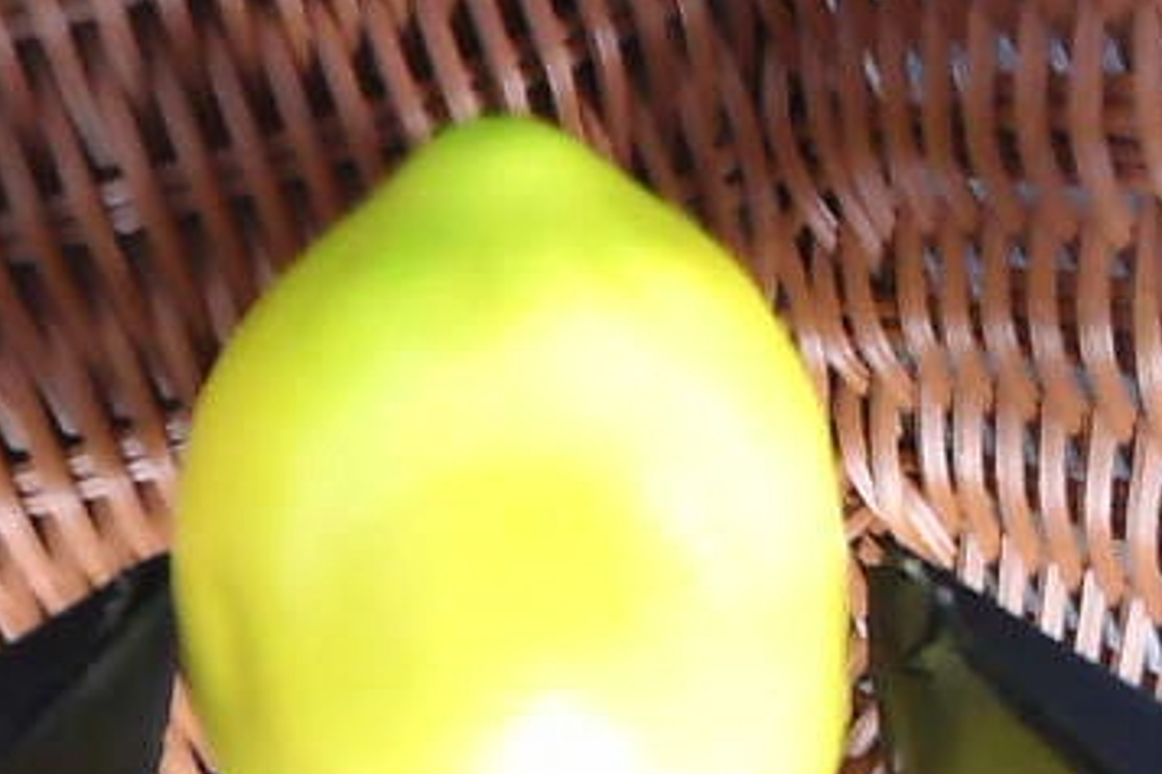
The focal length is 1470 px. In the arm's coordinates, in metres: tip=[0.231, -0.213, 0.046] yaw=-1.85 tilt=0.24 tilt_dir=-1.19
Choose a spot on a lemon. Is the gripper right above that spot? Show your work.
Lemon: at (512, 596)
Spot straight below the gripper: (528, 599)
Offset right in the picture ≈ -0.006 m
Offset up in the picture ≈ 0.012 m
Picture right, in the arm's axes = (cos(yaw), sin(yaw)) = (cos(-1.85), sin(-1.85)) = (-0.276, -0.961)
Picture up, in the arm's axes = (-sin(yaw), cos(yaw)) = (0.961, -0.276)
Move = offset right × picture right + offset up × picture up = -0.006 × (-0.276, -0.961) + 0.012 × (0.961, -0.276) = (0.013, 0.002) m
Goal = tip + move = (0.231, -0.213) + (0.013, 0.002) = (0.244, -0.211) m
Distance to move = √(0.013² + 0.002²) = 0.013 m
Lined up (within 0.02 m)? 0.013 < 0.02, so yes
